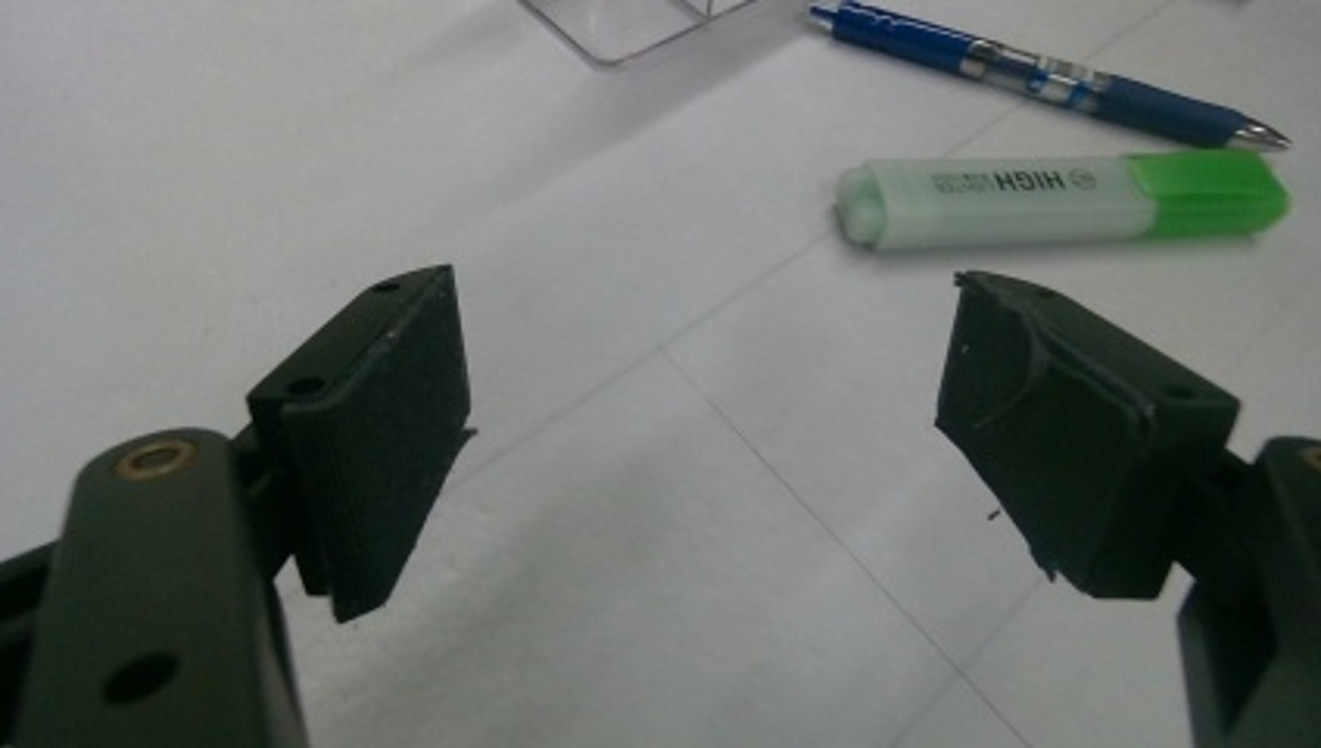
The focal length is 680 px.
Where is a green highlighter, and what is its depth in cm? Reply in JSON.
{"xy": [1063, 204], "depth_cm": 17.5}
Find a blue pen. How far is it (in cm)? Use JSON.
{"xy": [1042, 76], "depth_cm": 20.9}
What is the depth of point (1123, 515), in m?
0.07
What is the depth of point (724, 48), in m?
0.22
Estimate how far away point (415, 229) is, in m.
0.18
